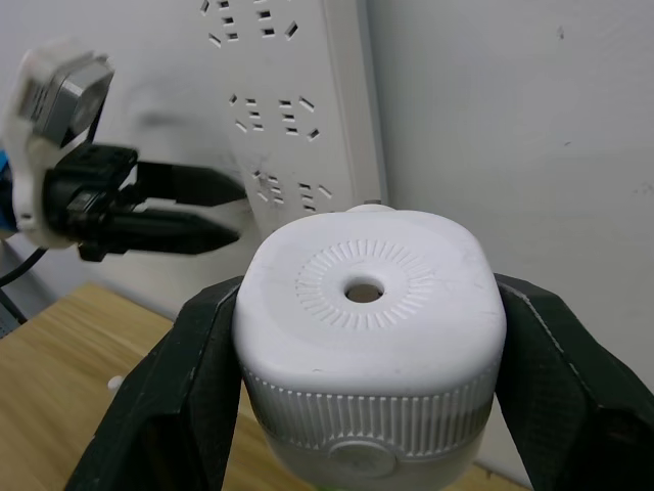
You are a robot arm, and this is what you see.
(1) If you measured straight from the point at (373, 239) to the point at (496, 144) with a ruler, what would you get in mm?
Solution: 113
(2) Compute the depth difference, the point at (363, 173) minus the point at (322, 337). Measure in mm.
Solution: 122
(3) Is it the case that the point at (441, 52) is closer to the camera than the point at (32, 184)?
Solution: Yes
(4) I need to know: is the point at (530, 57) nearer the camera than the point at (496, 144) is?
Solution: Yes
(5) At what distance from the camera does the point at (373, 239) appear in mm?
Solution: 101
